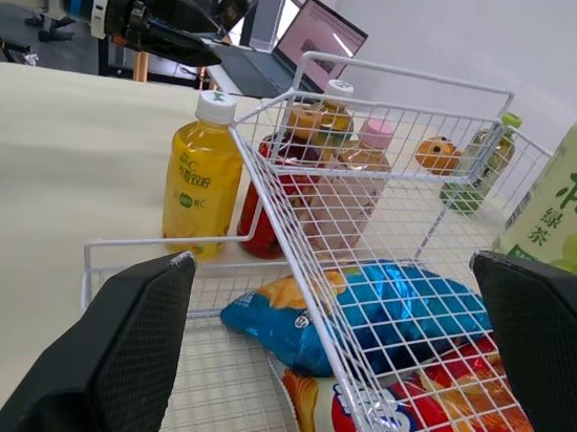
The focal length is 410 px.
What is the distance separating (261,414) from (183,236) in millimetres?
166

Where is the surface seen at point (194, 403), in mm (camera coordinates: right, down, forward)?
(-64, 127, 278)

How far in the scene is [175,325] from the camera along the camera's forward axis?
8.7 centimetres

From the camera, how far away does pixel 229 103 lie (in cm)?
31.8

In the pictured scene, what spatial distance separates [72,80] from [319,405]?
59.4cm

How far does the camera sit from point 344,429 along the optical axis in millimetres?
218

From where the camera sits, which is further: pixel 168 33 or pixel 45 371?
pixel 168 33

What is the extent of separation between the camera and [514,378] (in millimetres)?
82

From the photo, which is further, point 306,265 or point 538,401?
point 306,265

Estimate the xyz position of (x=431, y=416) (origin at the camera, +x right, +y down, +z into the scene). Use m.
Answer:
(0.078, 0.110, 0.218)

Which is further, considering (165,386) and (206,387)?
(206,387)

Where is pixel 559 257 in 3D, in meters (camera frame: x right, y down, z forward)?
(0.127, 0.019, 0.186)

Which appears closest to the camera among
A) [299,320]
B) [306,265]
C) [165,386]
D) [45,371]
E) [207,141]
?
[45,371]

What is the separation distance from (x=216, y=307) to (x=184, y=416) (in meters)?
0.096

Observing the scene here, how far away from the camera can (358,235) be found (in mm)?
424

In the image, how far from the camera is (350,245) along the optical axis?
427 millimetres

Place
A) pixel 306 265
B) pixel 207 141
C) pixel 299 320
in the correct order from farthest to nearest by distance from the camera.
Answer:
1. pixel 207 141
2. pixel 299 320
3. pixel 306 265

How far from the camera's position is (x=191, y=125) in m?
0.338

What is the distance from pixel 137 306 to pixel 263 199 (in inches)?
5.05

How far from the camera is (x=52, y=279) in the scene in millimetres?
333

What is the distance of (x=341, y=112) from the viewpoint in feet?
1.199

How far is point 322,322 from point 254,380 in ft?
0.603
